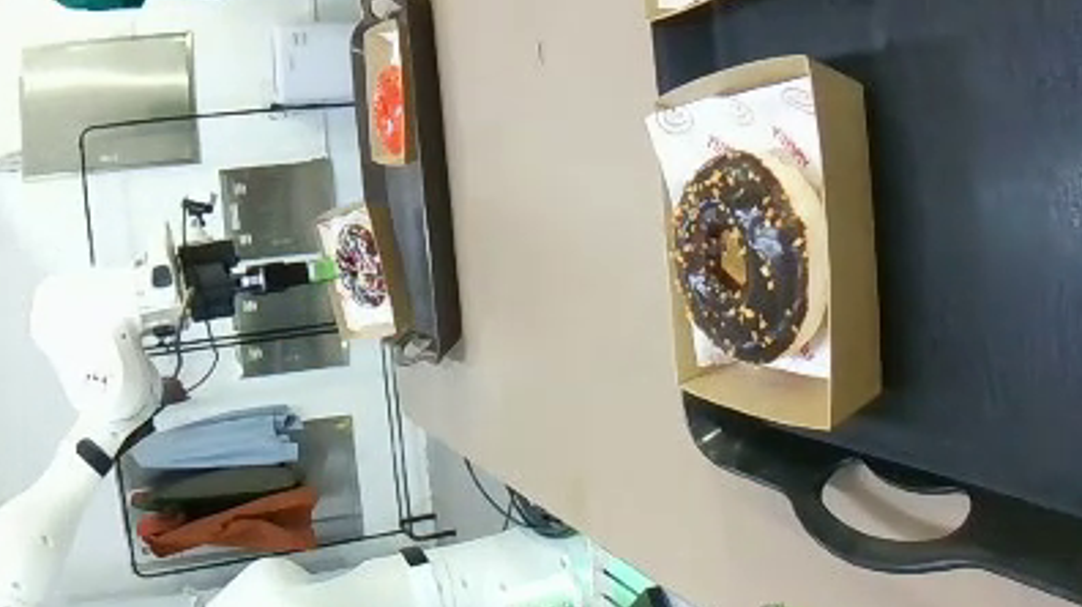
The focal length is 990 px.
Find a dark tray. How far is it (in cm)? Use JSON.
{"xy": [413, 190], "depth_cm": 99.5}
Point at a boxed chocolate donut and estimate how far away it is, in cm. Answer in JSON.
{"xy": [760, 146], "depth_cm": 38.2}
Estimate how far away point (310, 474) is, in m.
4.386
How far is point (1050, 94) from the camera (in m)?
0.272
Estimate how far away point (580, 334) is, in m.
0.676
